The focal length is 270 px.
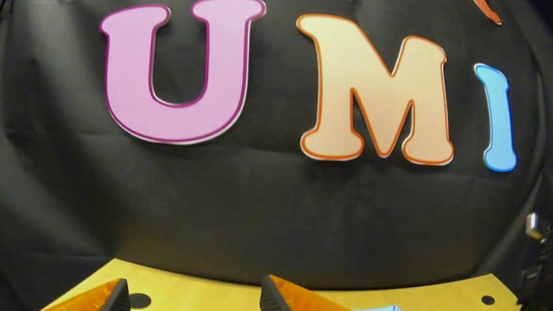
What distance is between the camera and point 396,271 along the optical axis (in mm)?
477

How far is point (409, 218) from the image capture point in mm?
469

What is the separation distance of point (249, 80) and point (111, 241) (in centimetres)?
45.8

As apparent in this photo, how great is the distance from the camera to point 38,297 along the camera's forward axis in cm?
36.3

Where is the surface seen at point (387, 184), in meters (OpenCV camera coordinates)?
(0.212, 0.054, 0.458)

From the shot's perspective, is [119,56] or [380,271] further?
[380,271]

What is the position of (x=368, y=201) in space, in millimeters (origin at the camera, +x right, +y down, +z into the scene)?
(175, 90, 460)

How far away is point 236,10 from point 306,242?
1.586ft

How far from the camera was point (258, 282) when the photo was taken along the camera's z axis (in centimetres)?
47.4

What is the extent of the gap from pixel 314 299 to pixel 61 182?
1.762 feet

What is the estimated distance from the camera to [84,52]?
15.00 inches

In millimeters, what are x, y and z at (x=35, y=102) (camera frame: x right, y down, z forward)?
(-492, -146, 370)

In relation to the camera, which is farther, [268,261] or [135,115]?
[268,261]

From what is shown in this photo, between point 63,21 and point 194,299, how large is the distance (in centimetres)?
73.0

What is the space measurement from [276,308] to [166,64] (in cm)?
43.6

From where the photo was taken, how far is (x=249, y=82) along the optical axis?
418 mm

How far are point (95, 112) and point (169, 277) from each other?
15.85 inches

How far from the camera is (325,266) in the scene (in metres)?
0.477

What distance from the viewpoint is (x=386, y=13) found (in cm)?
44.6

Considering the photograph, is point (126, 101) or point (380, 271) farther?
point (380, 271)

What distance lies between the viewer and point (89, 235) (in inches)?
16.81
